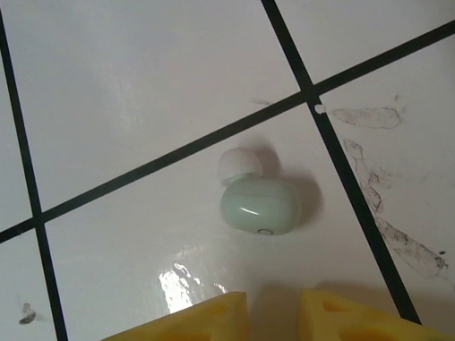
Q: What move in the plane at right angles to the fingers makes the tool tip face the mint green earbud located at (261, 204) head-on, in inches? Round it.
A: Left 0 inches and up 1 inch.
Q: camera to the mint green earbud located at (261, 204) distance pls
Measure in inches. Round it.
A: 4 inches.
